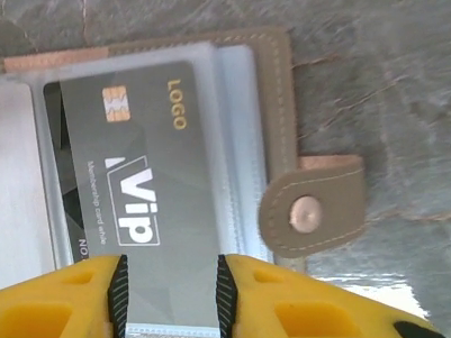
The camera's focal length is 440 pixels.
(1) Sanity check: how long is the dark grey VIP card really? Use millimeters. Roughly is fine.
Solution: 87 mm
(2) Along whichever side is longest, how long is the grey credit card marked LOGO? Use millimeters. Roughly is fine.
Solution: 28 mm
(3) depth of the dark grey VIP card
Use millimeters. Roughly is fine.
Solution: 142 mm
(4) In the actual world, the grey credit card marked LOGO near 135,207 is how far from the dark grey VIP card near 133,120? Use millimeters. Roughly is fine.
Solution: 29 mm
